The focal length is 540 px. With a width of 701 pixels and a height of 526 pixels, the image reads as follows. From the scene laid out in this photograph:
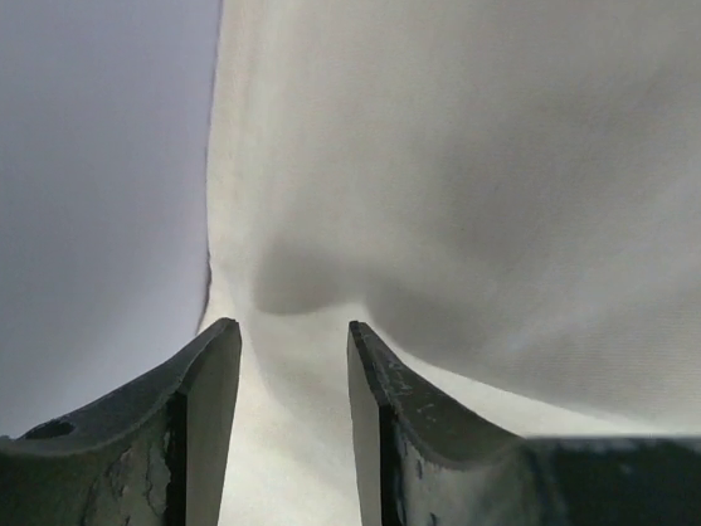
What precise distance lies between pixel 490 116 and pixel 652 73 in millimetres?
31

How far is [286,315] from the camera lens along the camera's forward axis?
0.18m

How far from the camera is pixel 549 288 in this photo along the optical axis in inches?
5.30

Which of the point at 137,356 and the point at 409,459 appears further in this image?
the point at 137,356

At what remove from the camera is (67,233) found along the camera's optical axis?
0.11 meters

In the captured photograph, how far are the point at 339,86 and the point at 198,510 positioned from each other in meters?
0.10

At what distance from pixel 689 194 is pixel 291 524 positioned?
0.19 meters

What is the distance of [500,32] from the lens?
4.51 inches

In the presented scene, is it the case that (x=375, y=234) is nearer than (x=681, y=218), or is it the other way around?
(x=681, y=218)

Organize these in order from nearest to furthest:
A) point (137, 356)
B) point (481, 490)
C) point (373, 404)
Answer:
1. point (481, 490)
2. point (373, 404)
3. point (137, 356)

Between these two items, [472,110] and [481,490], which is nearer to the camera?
[481,490]

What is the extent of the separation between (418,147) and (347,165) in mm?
20

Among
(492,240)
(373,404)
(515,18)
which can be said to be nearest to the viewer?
(373,404)

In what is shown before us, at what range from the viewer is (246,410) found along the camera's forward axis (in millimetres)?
208

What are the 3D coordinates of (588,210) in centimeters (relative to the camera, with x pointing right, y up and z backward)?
(5.2, 1.1, -12.3)

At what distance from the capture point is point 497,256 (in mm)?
137

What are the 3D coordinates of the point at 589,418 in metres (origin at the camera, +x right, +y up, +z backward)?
(0.062, -0.041, -0.146)

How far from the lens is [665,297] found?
0.12 meters

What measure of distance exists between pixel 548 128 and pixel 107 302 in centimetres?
11.2

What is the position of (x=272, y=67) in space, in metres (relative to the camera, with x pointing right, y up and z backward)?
(-0.020, 0.051, -0.139)

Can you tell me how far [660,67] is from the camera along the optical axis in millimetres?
106

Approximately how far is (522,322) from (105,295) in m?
0.11

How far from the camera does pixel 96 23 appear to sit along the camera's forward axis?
9.8cm
